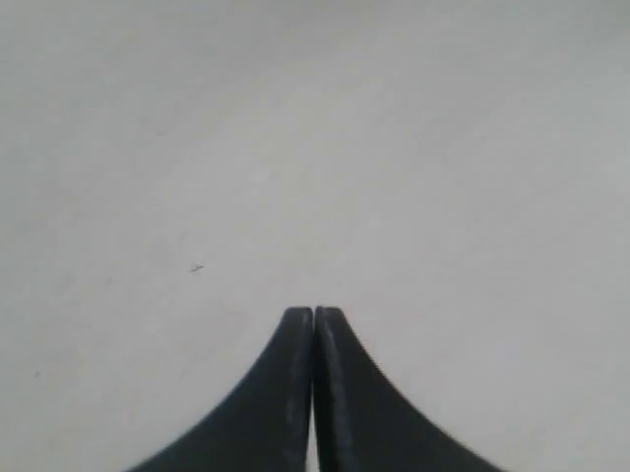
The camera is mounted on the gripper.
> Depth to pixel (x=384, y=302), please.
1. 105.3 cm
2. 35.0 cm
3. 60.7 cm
2.
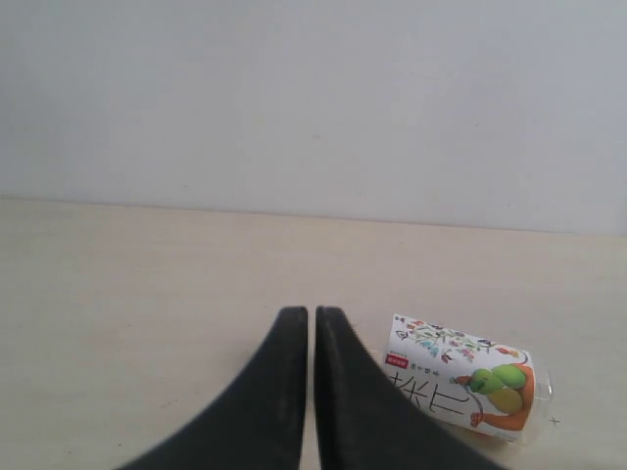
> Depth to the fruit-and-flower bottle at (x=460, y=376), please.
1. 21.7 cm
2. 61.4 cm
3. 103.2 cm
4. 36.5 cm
4.
